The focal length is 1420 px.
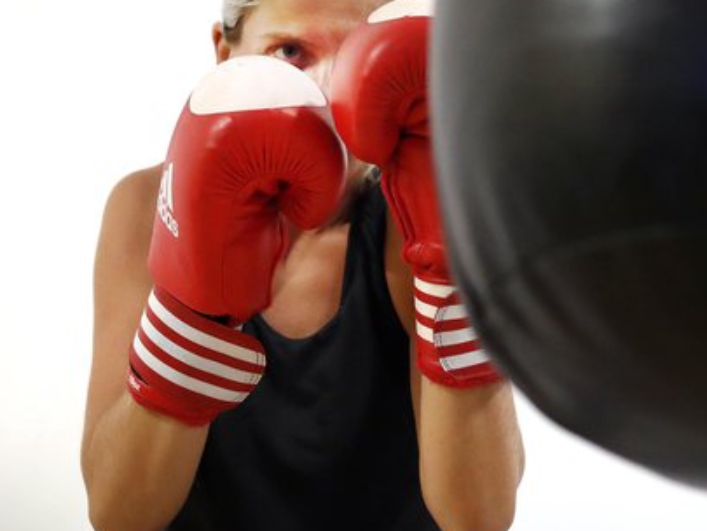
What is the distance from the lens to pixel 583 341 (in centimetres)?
65

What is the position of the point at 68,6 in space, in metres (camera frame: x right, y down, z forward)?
(-0.50, -0.46, 2.55)

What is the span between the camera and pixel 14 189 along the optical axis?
2.53 metres

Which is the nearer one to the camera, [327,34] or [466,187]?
[466,187]

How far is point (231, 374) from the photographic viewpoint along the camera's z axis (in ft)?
4.19

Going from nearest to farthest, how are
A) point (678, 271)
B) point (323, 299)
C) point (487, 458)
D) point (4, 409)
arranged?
point (678, 271), point (487, 458), point (323, 299), point (4, 409)

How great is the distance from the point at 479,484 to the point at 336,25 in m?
0.50

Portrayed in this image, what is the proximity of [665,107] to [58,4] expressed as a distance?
2.12m

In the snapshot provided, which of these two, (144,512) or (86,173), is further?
(86,173)

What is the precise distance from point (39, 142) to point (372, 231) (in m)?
1.09

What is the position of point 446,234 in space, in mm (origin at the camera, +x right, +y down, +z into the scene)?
(48, -16, 730)

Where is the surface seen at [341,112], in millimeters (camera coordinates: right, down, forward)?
(-9, -118, 1101)

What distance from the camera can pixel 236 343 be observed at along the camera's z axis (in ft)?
4.17

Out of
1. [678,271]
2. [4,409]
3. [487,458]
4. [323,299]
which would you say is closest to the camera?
[678,271]

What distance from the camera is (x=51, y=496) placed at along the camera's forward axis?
247 centimetres

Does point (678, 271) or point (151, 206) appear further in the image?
point (151, 206)

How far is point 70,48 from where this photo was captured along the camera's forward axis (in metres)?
2.54

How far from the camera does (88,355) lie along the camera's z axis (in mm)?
2468

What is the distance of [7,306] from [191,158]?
4.73 feet

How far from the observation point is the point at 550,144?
620mm

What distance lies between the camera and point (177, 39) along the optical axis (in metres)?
2.52

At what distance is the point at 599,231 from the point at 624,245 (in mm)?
13

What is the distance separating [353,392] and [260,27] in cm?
41
